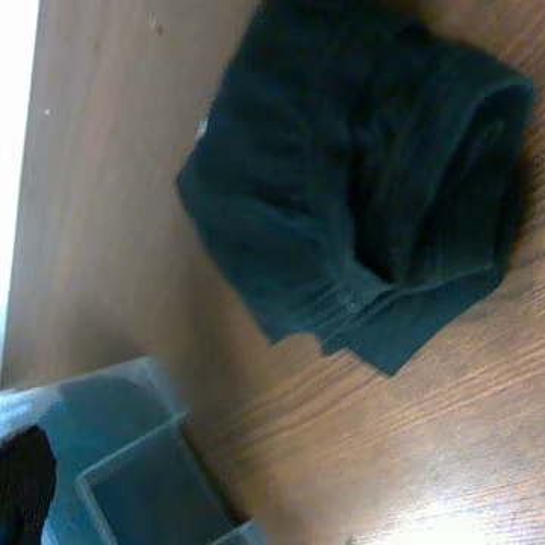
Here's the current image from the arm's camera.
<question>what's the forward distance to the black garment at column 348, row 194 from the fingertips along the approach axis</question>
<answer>roughly 11.3 centimeters</answer>
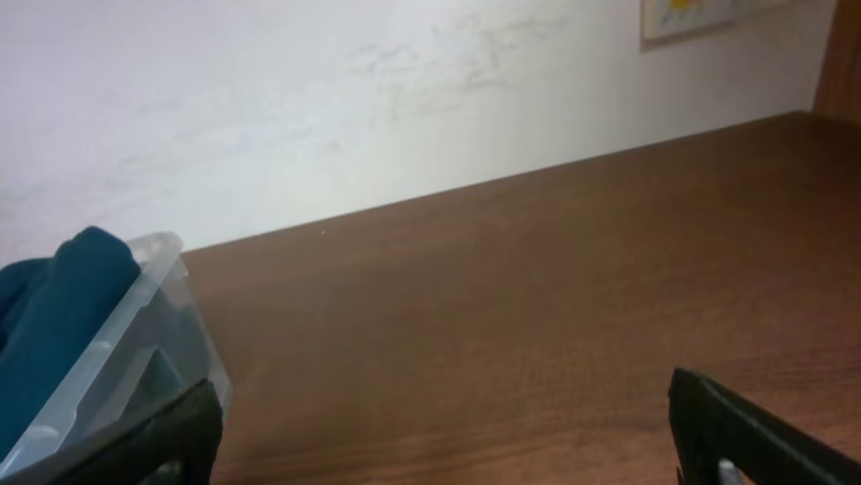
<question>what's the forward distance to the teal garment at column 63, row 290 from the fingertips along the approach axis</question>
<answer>roughly 11.8 centimeters</answer>
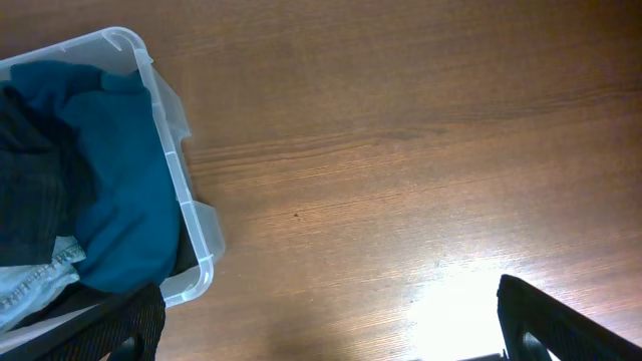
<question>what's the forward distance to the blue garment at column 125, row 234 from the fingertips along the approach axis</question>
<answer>roughly 20.1 centimeters</answer>
